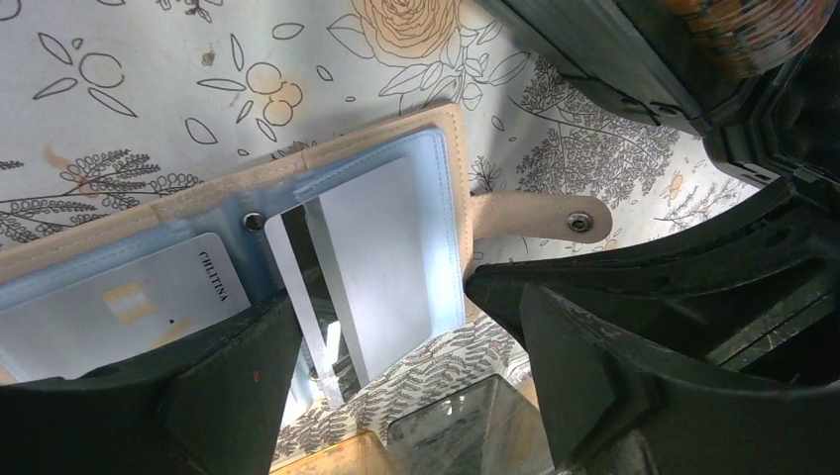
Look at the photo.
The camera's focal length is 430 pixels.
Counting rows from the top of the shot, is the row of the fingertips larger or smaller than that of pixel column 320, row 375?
smaller
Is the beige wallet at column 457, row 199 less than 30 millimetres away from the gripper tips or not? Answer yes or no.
no
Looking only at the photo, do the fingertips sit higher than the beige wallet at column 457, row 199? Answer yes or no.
no
